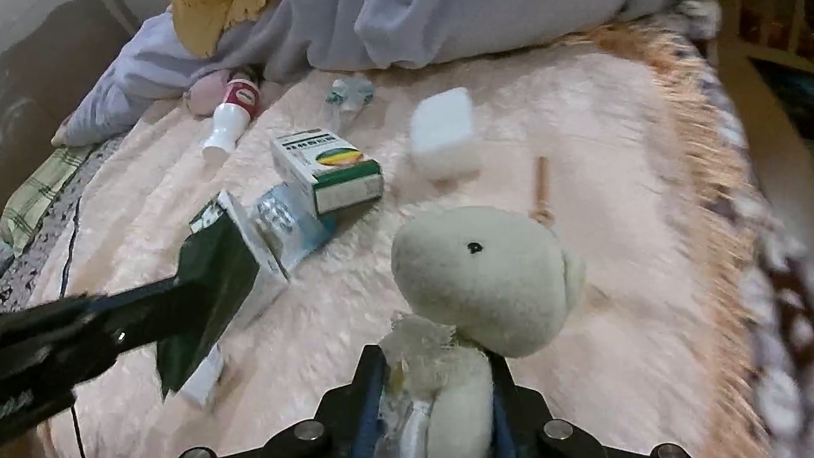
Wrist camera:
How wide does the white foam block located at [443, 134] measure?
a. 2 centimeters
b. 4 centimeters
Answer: b. 4 centimeters
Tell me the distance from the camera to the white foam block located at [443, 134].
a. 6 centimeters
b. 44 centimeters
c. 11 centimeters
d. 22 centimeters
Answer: d. 22 centimeters
